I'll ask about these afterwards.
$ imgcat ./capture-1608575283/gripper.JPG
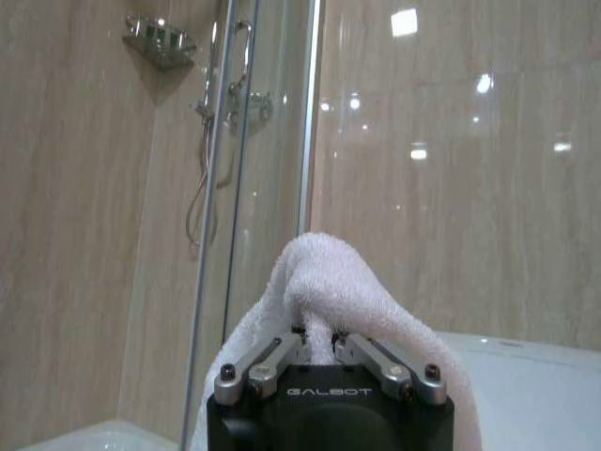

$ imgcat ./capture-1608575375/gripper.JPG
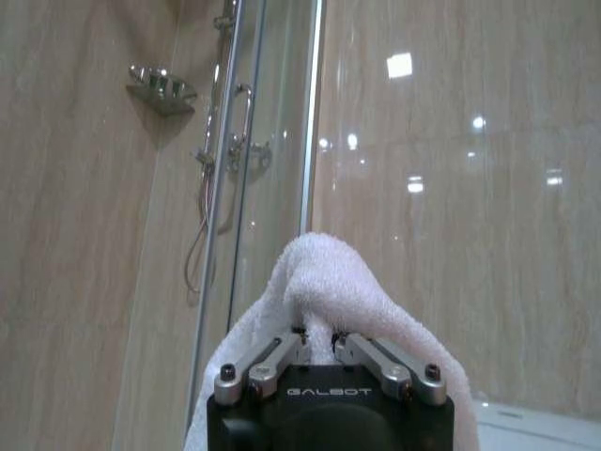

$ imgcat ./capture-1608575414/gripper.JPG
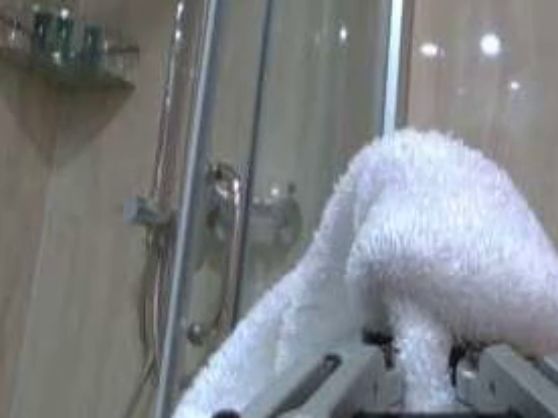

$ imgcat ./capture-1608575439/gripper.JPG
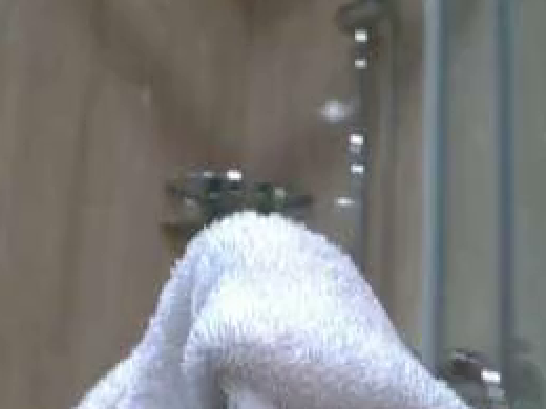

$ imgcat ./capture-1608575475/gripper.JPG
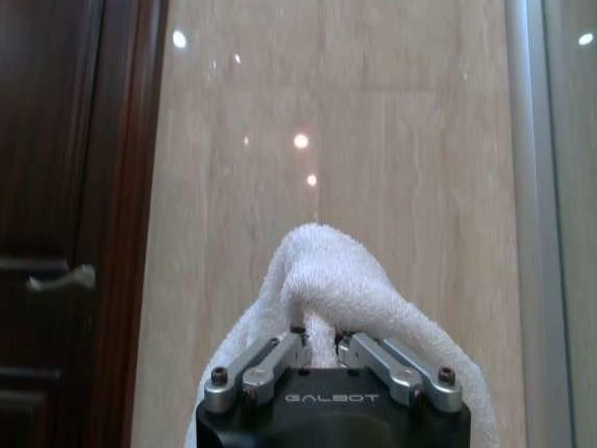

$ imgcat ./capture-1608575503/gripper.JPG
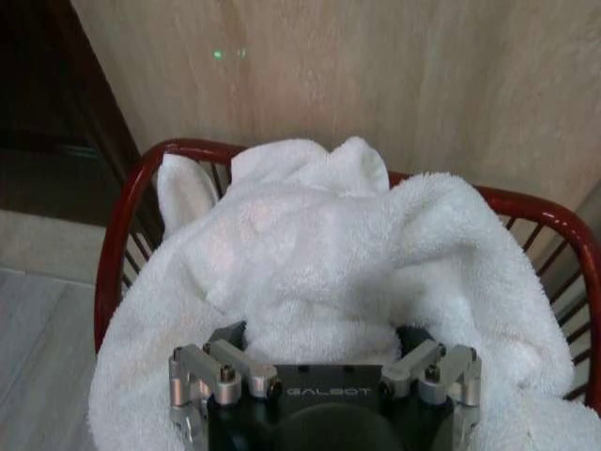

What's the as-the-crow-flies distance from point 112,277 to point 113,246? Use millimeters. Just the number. 22
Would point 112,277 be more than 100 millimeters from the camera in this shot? Yes
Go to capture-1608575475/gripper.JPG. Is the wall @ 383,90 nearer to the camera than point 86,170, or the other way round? wall @ 383,90
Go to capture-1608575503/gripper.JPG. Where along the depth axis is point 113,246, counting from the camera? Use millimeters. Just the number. 293
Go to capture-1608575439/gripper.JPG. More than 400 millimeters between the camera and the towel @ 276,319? No
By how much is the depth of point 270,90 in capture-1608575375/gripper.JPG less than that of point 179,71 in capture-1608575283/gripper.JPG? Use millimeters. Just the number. 268
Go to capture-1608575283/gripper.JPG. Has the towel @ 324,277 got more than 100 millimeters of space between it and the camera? Yes
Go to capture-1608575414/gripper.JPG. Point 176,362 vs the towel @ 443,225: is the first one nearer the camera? No
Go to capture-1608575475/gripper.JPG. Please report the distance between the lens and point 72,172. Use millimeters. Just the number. 633
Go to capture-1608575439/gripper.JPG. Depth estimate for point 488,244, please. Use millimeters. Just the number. 644
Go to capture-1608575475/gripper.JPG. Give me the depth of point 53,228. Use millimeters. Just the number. 624
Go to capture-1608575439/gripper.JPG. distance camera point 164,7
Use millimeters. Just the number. 1477
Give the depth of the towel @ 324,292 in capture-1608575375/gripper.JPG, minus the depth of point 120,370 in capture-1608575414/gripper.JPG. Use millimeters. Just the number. -1258
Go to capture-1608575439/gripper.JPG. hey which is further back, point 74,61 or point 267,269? point 74,61
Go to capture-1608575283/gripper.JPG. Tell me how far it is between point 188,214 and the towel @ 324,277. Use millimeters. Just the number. 1293
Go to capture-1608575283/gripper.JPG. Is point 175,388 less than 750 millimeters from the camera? No
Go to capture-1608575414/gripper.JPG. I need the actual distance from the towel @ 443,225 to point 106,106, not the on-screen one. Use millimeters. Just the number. 1482
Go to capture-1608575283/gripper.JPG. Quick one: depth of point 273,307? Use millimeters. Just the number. 215
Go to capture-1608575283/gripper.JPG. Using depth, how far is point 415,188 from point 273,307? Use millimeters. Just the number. 890
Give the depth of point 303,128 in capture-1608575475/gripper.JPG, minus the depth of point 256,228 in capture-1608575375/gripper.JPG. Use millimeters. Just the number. -760
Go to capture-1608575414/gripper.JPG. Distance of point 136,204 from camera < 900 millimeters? No
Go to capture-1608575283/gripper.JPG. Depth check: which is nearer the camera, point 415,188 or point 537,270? point 537,270
